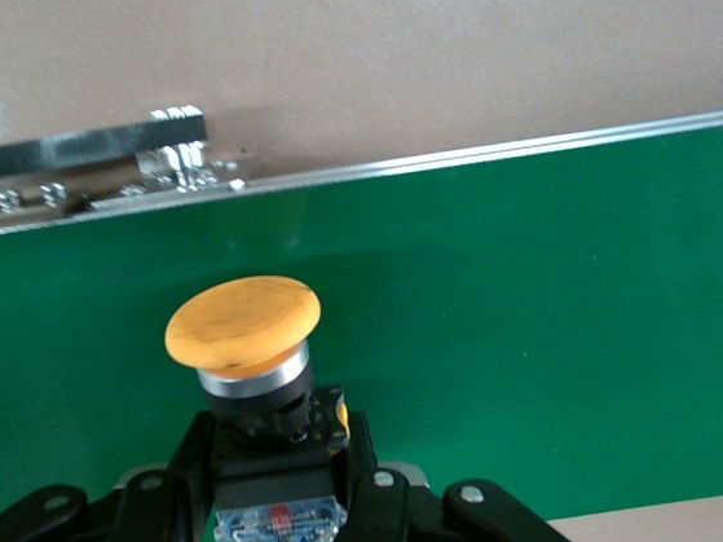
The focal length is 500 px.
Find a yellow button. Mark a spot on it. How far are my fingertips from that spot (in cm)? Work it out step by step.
Where the fingertips would meet: at (281, 439), depth ≈ 16.4 cm
Yellow button: at (245, 325), depth ≈ 13.0 cm
Forward = object depth - fingertip depth = 13.0 - 16.4 = -3.4 cm
Right of the fingertips ≈ -0.7 cm
Down from the fingertips ≈ -4.3 cm
Total distance = sqrt(forward^2 + right^2 + down^2) = sqrt((-3.4)^2 + (-0.7)^2 + (-4.3)^2) = 5.5 cm
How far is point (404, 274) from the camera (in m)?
0.164
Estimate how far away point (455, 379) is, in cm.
17.6
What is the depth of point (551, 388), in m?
0.179
